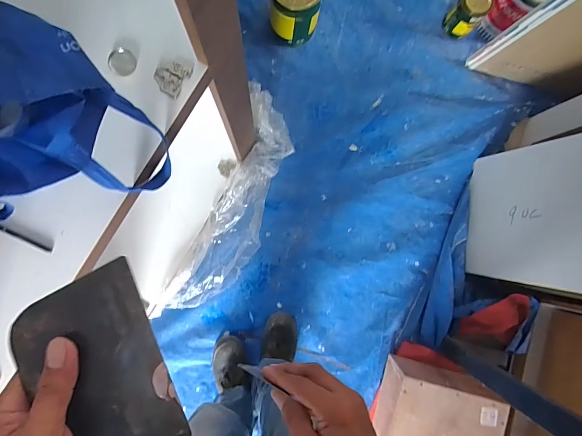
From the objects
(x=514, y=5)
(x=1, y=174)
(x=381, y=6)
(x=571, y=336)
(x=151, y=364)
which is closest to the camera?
(x=151, y=364)

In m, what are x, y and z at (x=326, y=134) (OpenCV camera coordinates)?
(0.119, -0.284, 1.203)

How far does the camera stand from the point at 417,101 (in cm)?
123.3

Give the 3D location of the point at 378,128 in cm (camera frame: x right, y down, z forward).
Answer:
(30.0, -30.8, 122.1)

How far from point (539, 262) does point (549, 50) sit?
0.630m

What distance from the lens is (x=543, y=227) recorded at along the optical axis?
960 millimetres

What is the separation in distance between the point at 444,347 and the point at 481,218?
430 mm

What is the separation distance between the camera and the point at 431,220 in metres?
1.217

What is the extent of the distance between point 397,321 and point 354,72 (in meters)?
0.863

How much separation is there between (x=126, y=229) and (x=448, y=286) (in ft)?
3.379

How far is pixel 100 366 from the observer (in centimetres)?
25.1

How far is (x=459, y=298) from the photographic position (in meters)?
1.124

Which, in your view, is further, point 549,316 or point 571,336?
point 549,316

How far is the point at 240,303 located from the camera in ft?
3.749

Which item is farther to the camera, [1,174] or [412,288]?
[412,288]

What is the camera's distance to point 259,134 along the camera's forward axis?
45.21 inches

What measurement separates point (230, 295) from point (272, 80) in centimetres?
74.0

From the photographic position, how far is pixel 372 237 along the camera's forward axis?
1.203m

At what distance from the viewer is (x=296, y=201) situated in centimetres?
118.4

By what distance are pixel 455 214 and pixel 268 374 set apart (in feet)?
3.371

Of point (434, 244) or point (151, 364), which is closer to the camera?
point (151, 364)

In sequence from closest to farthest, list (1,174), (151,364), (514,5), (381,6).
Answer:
1. (151,364)
2. (1,174)
3. (514,5)
4. (381,6)

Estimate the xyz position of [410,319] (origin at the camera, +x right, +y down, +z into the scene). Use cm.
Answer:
(39.8, 34.3, 118.3)
